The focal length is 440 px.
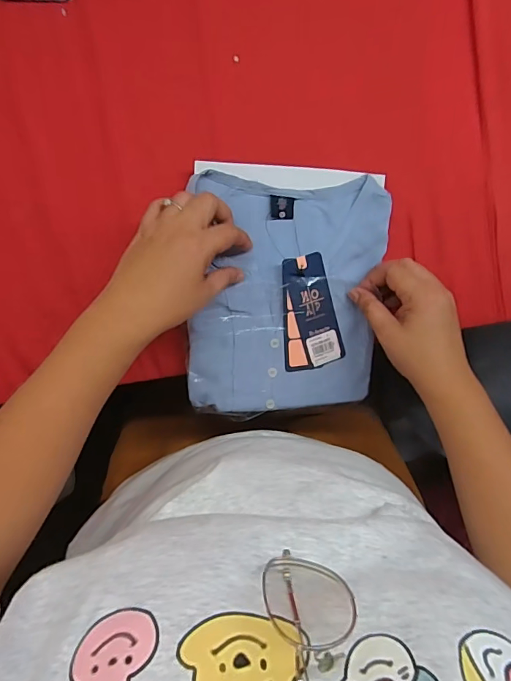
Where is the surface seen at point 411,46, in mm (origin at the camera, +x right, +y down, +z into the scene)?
(163, -309, 447)

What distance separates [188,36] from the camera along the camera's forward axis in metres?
0.443

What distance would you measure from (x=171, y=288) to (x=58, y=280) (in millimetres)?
173

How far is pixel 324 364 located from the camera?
19.09 inches

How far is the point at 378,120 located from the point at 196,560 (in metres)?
0.457

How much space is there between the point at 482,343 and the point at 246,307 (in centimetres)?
60.6

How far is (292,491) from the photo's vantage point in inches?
13.06

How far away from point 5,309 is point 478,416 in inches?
19.09

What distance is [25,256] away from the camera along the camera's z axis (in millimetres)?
461

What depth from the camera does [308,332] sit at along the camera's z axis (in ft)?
1.557

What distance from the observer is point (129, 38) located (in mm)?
437

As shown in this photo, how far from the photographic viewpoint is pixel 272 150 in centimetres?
48.7

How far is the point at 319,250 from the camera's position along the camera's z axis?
46.2cm

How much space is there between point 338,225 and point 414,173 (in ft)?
0.358

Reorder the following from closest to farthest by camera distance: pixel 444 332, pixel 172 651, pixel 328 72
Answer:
pixel 172 651
pixel 444 332
pixel 328 72

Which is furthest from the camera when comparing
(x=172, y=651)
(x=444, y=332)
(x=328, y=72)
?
(x=328, y=72)

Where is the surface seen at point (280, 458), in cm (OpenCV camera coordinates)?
(2.1, 9.6, 36.5)

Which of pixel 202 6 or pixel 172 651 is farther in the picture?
pixel 202 6

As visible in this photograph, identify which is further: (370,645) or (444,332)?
(444,332)

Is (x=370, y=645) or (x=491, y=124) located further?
(x=491, y=124)

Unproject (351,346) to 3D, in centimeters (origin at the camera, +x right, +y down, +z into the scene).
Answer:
(10.7, 0.6, 48.8)

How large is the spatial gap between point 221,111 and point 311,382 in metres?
0.312

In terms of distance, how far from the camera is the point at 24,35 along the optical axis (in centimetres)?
42.5
